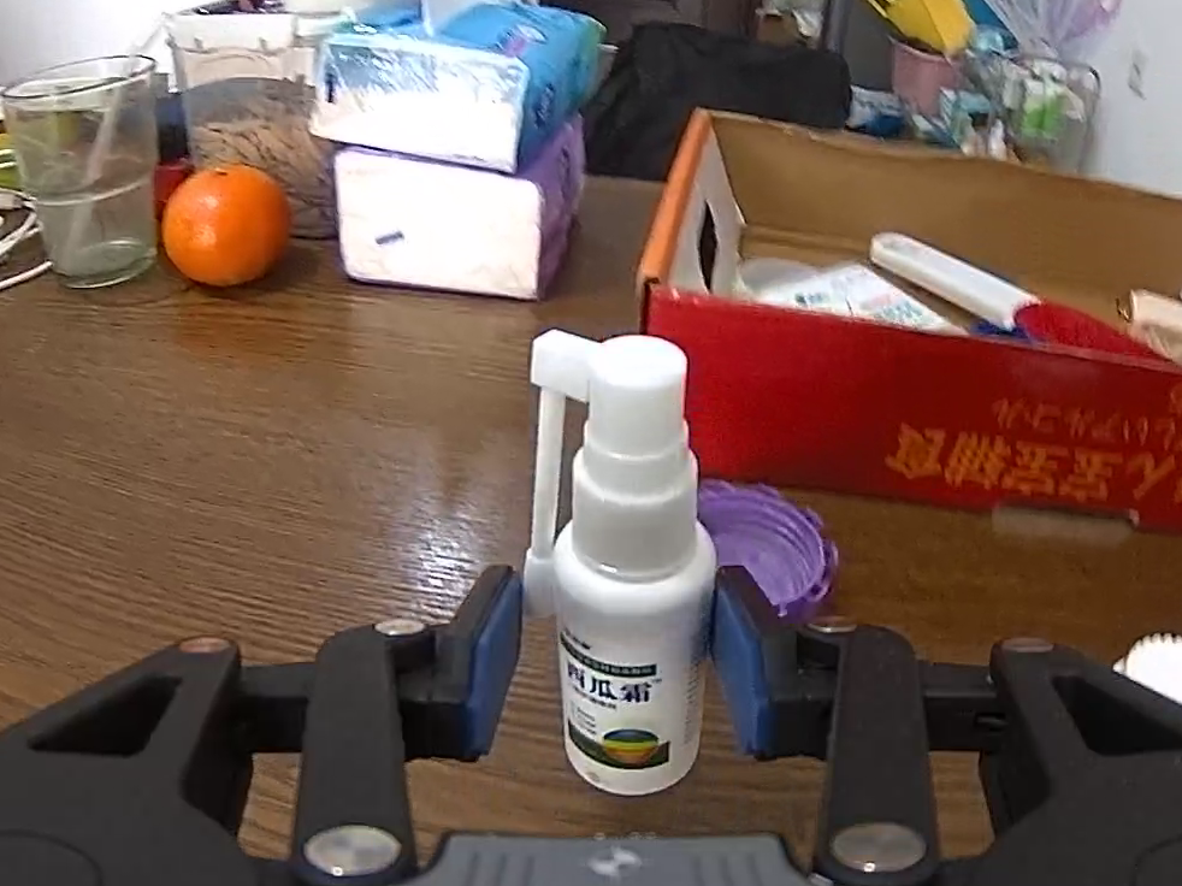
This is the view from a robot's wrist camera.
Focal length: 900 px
> Hey, how would you shift the box at (x=793, y=397) so it ends up where the purple ridged cap at (x=767, y=533) is? Use the camera's left/right, up/down and forward/back. In centimeters, please. No need to be exact.
1 centimeter to the left, then 4 centimeters down, then 3 centimeters back
> Measured from the camera, is the translucent plastic container at (x=246, y=72) closer or farther than the box at (x=793, y=397)?
farther
> quick one: in the image, would the small white bottle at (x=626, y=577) go down or up to get to the translucent plastic container at (x=246, y=72)?
up
> Compared with the purple ridged cap at (x=767, y=533), is the translucent plastic container at (x=246, y=72) on the right or the left in the picture?
left
> On the image's horizontal axis, does the small white bottle fall left or right of the translucent plastic container at (x=246, y=72)?
right
> When the small white bottle is the comparison point, does the purple ridged cap at (x=767, y=533) sit farther from the camera or closer to it?
farther
> Does the small white bottle span more than 7 centimeters in width?
no
